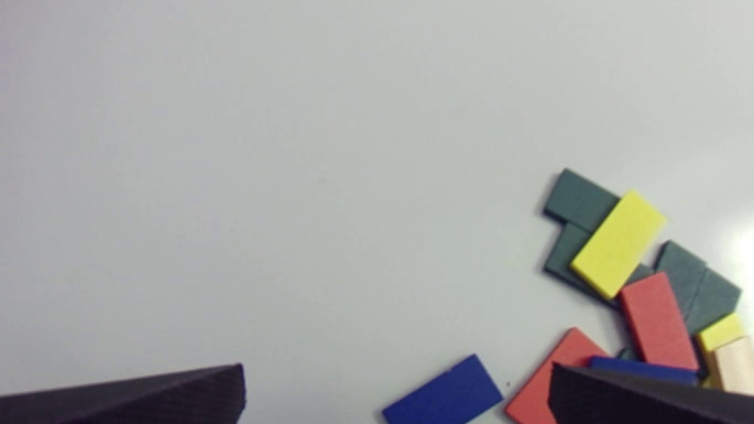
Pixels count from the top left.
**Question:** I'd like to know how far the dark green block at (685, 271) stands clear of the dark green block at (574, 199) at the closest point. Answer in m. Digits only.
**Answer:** 0.027

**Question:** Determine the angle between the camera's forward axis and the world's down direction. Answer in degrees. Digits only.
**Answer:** 21

